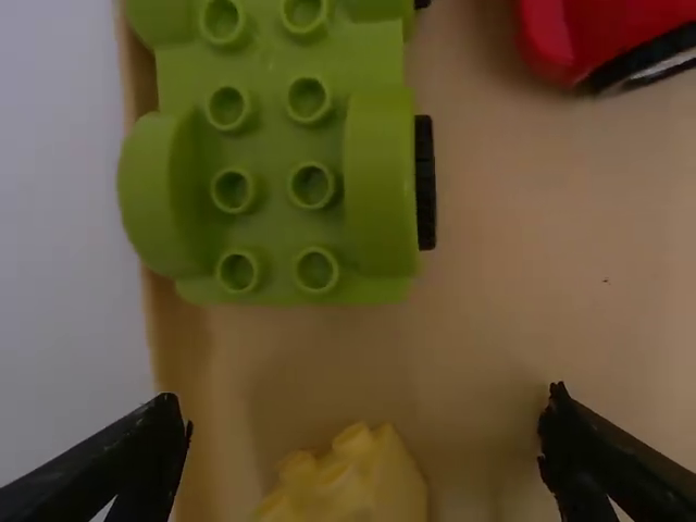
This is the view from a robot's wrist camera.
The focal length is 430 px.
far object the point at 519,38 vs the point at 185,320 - the point at 185,320
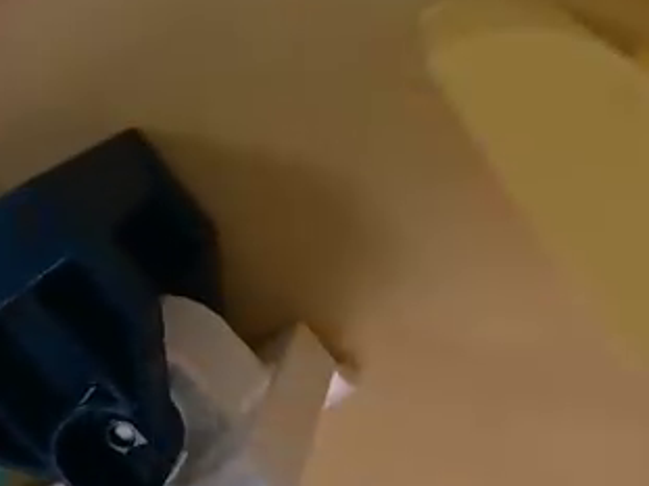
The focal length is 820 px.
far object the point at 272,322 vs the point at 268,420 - the point at 272,322
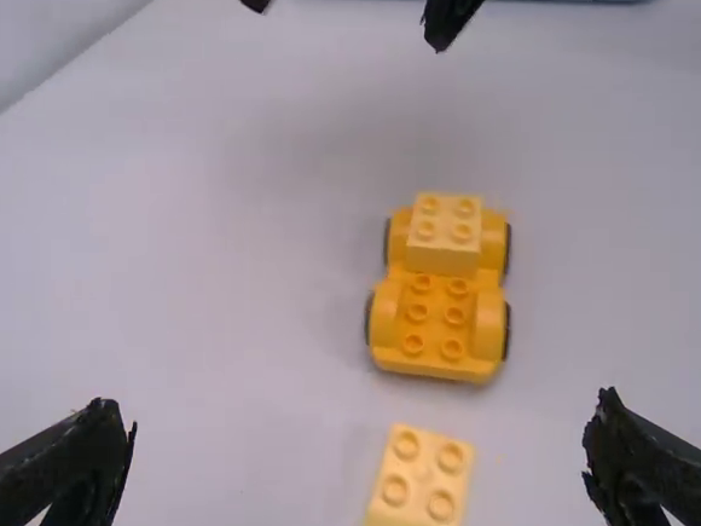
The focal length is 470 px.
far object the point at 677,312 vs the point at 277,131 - the point at 277,131
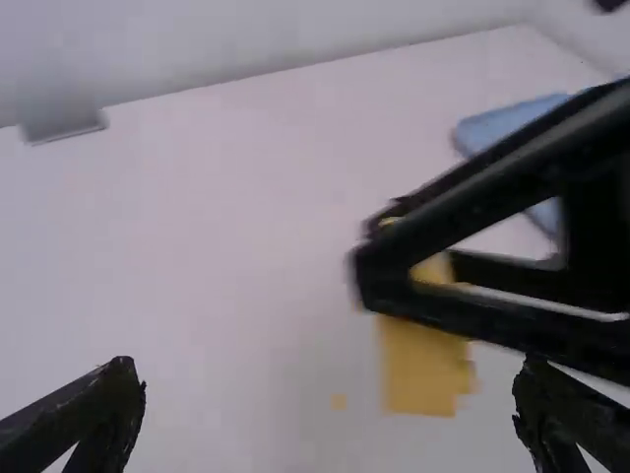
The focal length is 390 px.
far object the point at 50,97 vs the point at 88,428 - the point at 50,97
